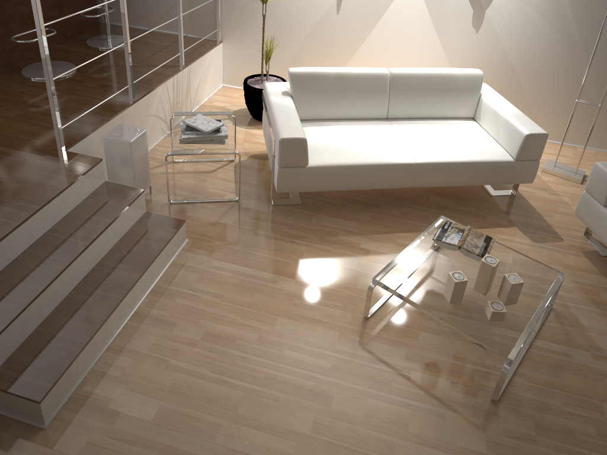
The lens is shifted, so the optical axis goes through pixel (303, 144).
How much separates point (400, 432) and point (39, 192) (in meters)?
2.02

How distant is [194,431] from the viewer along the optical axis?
2054mm

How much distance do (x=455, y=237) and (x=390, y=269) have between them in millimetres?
440

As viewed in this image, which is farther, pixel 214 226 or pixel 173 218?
pixel 214 226

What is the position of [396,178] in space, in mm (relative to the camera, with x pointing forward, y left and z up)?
(3315, -593, -218)

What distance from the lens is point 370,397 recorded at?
7.35 feet

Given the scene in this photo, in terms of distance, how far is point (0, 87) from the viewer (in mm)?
3680

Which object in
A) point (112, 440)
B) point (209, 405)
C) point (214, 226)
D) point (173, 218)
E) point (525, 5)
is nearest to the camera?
point (112, 440)

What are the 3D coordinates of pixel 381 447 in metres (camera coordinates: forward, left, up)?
(2.05, -0.31, -1.20)

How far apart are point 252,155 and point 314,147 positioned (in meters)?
0.80

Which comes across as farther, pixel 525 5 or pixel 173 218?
pixel 525 5

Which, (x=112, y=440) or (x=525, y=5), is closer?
(x=112, y=440)

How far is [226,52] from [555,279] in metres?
3.49

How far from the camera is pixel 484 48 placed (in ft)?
14.3

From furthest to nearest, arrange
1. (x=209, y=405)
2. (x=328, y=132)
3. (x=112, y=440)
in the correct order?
(x=328, y=132) → (x=209, y=405) → (x=112, y=440)

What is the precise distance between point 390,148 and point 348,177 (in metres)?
0.38

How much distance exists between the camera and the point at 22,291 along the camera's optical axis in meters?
2.23

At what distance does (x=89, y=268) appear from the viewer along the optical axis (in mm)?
2572

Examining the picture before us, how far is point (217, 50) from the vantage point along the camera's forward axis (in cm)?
489

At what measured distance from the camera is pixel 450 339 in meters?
2.54

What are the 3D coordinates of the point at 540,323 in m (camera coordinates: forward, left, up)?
(2.67, -1.22, -0.92)

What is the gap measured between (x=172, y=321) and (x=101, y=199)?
2.62 ft

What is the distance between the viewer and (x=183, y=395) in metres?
2.19
